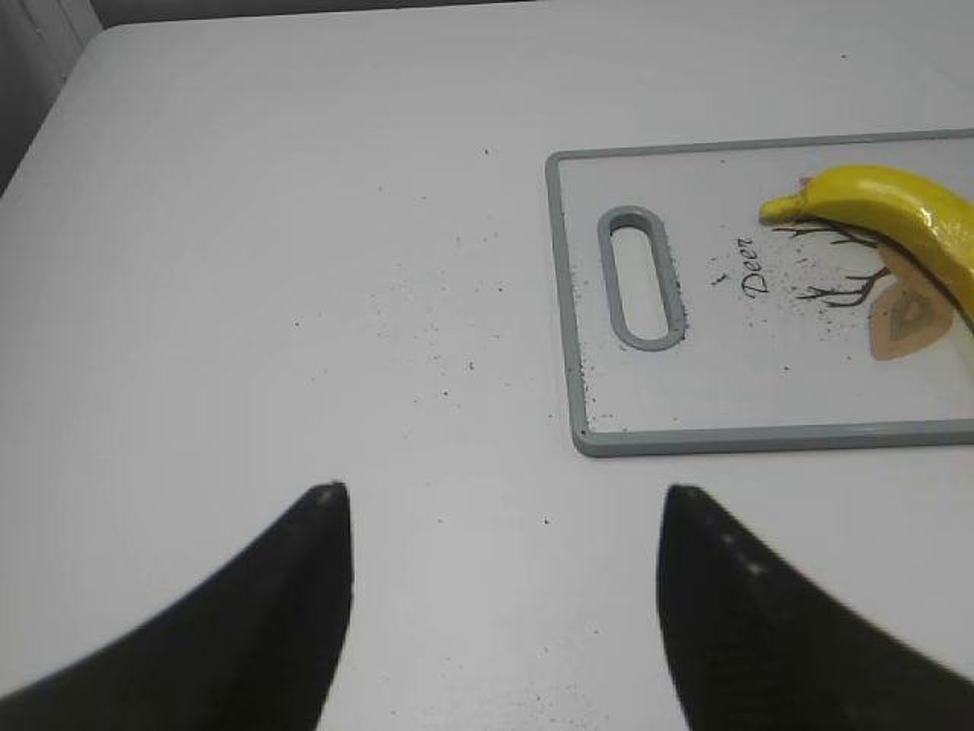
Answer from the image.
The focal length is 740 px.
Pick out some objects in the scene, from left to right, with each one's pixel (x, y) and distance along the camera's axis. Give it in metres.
1. white cutting board: [758, 364]; 0.394 m
2. yellow banana: [918, 213]; 0.415 m

